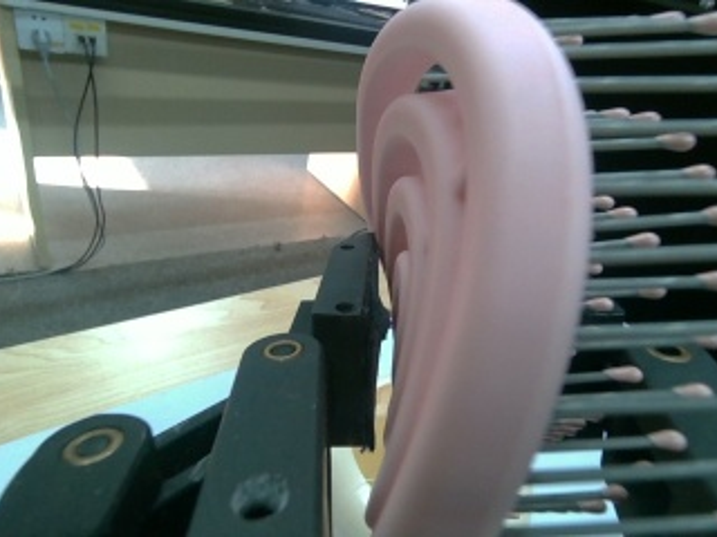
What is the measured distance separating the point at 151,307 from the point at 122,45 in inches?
26.69

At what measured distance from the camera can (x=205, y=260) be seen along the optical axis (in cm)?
161.9

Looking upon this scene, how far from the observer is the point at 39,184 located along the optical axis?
1.38m

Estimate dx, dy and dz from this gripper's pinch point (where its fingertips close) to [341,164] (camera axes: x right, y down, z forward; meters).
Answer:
(-0.086, -0.446, 1.974)

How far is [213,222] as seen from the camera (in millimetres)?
1825

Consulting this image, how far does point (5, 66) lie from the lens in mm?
1167

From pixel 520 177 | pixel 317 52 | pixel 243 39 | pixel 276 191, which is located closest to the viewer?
pixel 520 177

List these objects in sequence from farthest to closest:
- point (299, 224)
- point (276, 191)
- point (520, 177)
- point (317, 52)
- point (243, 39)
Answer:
point (276, 191), point (299, 224), point (317, 52), point (243, 39), point (520, 177)

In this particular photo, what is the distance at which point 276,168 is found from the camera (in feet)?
7.53

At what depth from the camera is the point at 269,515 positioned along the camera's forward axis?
0.05 meters

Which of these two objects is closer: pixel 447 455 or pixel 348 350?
pixel 447 455

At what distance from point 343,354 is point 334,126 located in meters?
1.69

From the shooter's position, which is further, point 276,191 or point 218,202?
point 276,191

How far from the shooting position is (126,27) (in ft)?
4.00

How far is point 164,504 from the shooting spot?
63 mm

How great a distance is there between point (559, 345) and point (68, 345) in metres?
0.41

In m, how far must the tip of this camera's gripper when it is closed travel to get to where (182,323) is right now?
0.35

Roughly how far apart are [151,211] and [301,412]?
6.196 feet

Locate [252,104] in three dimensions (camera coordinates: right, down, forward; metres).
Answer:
(-0.319, -0.499, 1.498)

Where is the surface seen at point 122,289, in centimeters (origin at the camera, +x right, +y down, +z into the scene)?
(-66.9, 6.1, 143.2)

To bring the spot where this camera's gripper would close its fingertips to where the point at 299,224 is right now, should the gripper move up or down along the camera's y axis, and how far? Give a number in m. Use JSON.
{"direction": "up", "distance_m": 0.173}

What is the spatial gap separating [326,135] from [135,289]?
0.78m

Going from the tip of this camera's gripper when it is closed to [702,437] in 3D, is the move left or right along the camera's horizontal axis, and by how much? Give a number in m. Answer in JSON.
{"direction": "right", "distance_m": 0.024}

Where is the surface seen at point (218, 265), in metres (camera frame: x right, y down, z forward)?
(-0.452, -0.011, 1.619)

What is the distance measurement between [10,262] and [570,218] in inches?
67.53

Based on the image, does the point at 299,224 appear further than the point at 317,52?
Yes

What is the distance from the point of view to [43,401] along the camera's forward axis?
0.34 m
